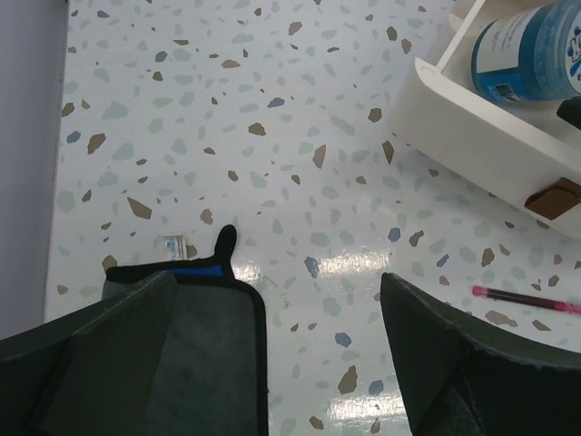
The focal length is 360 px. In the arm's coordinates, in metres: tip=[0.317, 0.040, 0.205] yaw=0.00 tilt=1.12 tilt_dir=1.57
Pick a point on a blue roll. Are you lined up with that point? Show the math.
Blue roll: at (536, 45)
Where the gripper would land, going straight down: (286, 302)
Offset right in the image: about 0.173 m
Offset up in the image: about 0.163 m
Image right, in the arm's axes = (cos(yaw), sin(yaw)) = (cos(0.00), sin(0.00)) = (1.000, 0.000)
Image up, in the arm's axes = (-sin(yaw), cos(yaw)) = (0.000, 1.000)
Move = offset right * image right + offset up * image up = 0.173 * (1.000, 0.000) + 0.163 * (0.000, 1.000) = (0.173, 0.163) m
Target = tip + move = (0.317, 0.040) + (0.173, 0.163) = (0.490, 0.203) m
Length of the move = sqrt(0.173^2 + 0.163^2) = 0.238 m
Lined up (within 0.02 m)? 0.238 >= 0.02, so no
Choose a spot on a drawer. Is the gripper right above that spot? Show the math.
Drawer: at (490, 154)
Where the gripper would land, going straight down: (286, 302)
Offset right in the image: about 0.148 m
Offset up in the image: about 0.096 m
Image right, in the arm's axes = (cos(yaw), sin(yaw)) = (cos(0.00), sin(0.00)) = (1.000, 0.000)
Image up, in the arm's axes = (-sin(yaw), cos(yaw)) = (0.000, 1.000)
Move = offset right * image right + offset up * image up = 0.148 * (1.000, 0.000) + 0.096 * (0.000, 1.000) = (0.148, 0.096) m
Target = tip + move = (0.317, 0.040) + (0.148, 0.096) = (0.465, 0.136) m
Length of the move = sqrt(0.148^2 + 0.096^2) = 0.176 m
Lined up (within 0.02 m)? 0.176 >= 0.02, so no
